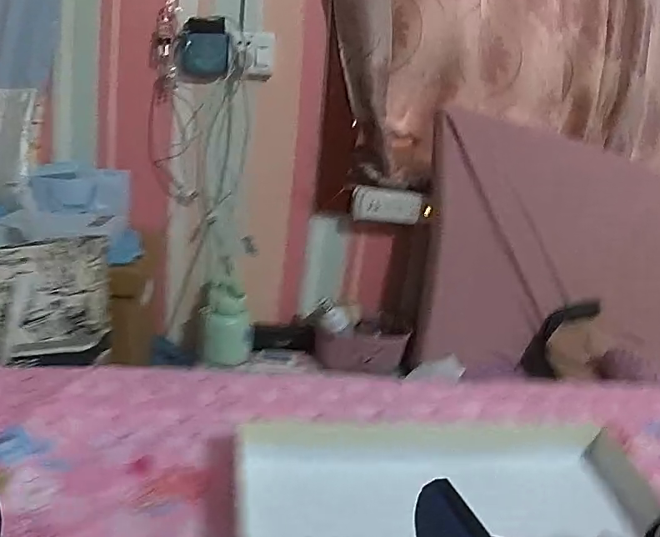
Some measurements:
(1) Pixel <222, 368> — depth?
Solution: approximately 40.6 in
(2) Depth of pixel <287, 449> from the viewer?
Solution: approximately 13.4 in
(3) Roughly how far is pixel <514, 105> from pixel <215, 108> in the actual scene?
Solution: approximately 26.1 in
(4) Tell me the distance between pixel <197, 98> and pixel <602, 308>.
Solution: approximately 41.2 in
